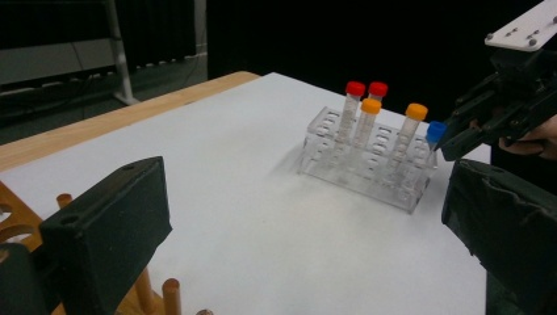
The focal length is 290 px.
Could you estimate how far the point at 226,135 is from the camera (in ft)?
1.497

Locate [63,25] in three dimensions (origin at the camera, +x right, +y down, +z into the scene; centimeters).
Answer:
(-128.4, -79.3, 169.0)

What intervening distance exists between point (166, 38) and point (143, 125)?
2.216 meters

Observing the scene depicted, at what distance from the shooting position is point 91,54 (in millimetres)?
1558

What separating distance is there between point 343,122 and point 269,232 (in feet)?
0.555

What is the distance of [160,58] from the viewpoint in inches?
93.63

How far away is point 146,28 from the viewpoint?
216.5cm

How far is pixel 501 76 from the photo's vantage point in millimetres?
315

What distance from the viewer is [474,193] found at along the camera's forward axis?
0.077 meters

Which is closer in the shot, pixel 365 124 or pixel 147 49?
pixel 365 124

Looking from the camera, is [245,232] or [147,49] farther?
[147,49]

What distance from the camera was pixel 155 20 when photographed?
220.1 centimetres

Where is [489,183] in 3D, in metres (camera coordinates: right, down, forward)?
(0.054, 0.006, 0.073)

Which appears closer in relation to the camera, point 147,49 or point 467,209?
point 467,209

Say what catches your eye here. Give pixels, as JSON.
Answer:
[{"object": "transparent rack", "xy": [368, 163]}]

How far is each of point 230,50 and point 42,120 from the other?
1.098 m

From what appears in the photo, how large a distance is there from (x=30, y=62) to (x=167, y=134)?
1452 mm

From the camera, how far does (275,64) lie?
1.456 metres
